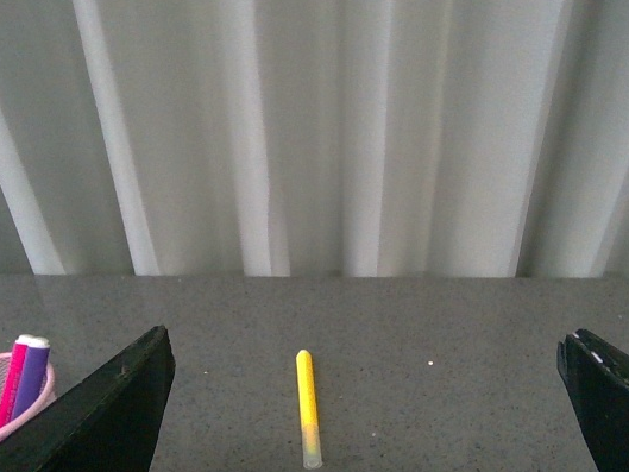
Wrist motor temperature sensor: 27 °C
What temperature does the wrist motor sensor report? The wrist motor sensor reports a temperature of 27 °C.
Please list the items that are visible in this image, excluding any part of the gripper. Markers, a pink container, a curtain
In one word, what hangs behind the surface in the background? Curtain
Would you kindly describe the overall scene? A yellow marker-like stick lies on a dark, speckled surface between two black gripper fingers. At the left edge, a pink container holds a pink marker and a purple marker. A pale grey curtain hangs in folds across the background.
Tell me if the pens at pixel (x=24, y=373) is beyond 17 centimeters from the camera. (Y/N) Y
